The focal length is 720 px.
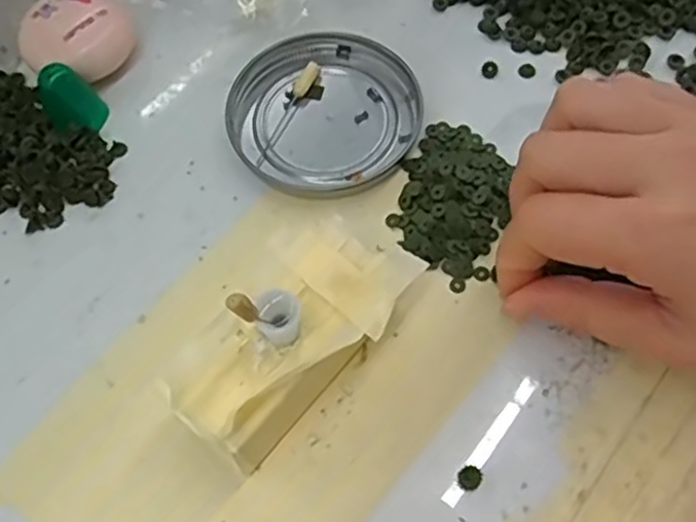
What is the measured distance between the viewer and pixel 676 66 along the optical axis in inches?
12.17

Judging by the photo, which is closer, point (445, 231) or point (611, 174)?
point (611, 174)

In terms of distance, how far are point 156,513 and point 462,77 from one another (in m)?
0.212

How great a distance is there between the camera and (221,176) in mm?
295

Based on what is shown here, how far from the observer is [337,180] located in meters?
0.291

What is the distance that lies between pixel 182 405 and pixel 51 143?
13.8cm

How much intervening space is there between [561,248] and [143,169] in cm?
17.3

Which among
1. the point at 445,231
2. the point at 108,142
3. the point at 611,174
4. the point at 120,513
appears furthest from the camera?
the point at 108,142

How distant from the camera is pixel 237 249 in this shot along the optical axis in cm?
28.0

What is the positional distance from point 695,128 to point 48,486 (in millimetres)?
235

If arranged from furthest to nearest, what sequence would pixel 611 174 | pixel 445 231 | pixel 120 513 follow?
pixel 445 231, pixel 120 513, pixel 611 174

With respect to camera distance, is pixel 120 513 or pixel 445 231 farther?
pixel 445 231

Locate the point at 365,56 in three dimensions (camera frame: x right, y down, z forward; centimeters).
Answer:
(0.8, -9.0, 31.5)

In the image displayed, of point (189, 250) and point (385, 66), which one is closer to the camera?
point (189, 250)

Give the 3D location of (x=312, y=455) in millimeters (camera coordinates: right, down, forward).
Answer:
(-12, 66, 244)

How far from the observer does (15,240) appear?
0.941 ft

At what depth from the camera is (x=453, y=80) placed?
1.026 feet

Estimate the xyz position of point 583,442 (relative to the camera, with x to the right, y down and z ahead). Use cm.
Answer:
(7.9, 6.1, 24.2)

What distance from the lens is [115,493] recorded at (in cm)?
24.1

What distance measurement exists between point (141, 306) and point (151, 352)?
20 millimetres

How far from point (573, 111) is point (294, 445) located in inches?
5.63

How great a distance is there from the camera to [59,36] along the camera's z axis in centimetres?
30.3

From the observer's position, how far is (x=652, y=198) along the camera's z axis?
0.661 ft
